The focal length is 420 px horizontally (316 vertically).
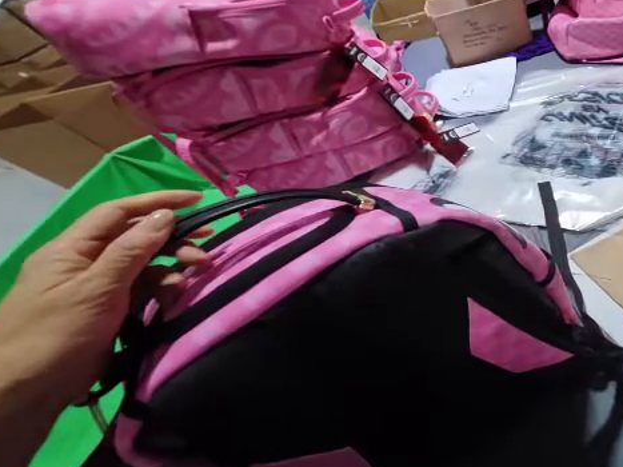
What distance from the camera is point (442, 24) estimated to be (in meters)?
1.037

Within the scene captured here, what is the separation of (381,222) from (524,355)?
0.672ft

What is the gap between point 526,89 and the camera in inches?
36.11

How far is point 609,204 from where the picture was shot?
0.604m

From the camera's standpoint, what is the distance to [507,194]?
29.25 inches

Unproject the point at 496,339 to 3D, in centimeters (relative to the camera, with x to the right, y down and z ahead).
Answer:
(14.0, 11.3, 32.6)

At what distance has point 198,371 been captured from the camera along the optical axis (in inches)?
11.31

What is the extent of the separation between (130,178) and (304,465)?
2.810 m

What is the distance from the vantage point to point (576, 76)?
34.03 inches

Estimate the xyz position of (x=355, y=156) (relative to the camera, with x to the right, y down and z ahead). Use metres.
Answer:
(0.092, -0.228, 0.980)

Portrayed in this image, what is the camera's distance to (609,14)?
0.768 metres

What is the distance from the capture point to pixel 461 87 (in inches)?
41.97

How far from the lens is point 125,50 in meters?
0.799

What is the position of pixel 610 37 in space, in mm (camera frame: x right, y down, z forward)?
(703, -640, 781)
